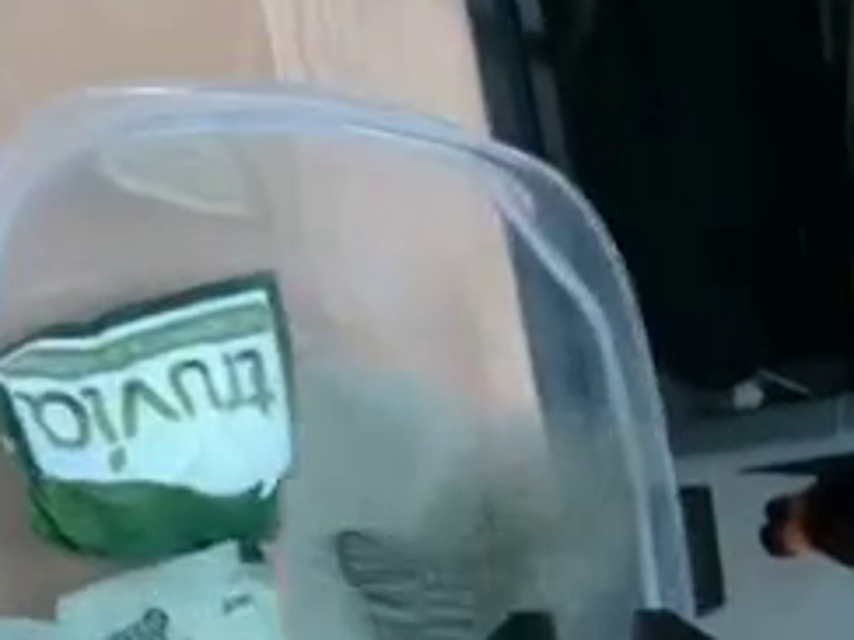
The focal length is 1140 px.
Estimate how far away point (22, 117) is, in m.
0.161
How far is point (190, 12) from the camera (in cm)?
17.9
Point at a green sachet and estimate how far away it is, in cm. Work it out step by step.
Position in the image: (141, 396)
Edge pixels: (17, 456), (288, 402)
Span in the image = sqrt((288 - 17)**2 + (456 - 402)**2) = 276 px
True span ~ 4.2 cm
Distance from the camera = focal length * true span / span in the image = 1140 * 4.2 / 276 = 17.3 cm
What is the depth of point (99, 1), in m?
0.169
